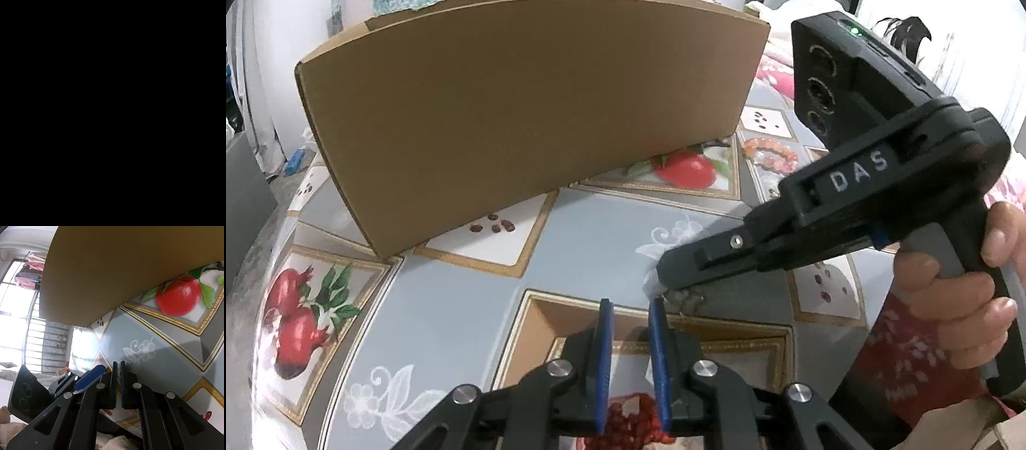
distance from camera to the surface at (70, 330)? Reply in plain English.
Answer:
Along the camera's viewing axis, the surface at (70, 330) is 227.7 cm out.
Can you measure the surface at (76, 364) to the surface at (144, 273)? Reply in plain English.
Answer:
distance from the surface at (76, 364) to the surface at (144, 273) is roughly 25.9 cm
Estimate the camera's range to the surface at (76, 364). Reply in plain English.
Answer:
From the viewpoint of this photo, the surface at (76, 364) is 26.8 cm away.
In this image, is the surface at (169, 269) over 20 cm away from the camera?
Answer:
No.
Give the depth of the surface at (90, 400) relative to the camera. Reply in plain English.
Answer:
The camera depth at the surface at (90, 400) is 6.2 cm.
From the camera, how far is the surface at (144, 273)? Reply in plain English.
Answer:
The image puts the surface at (144, 273) at a depth of 8.2 cm.
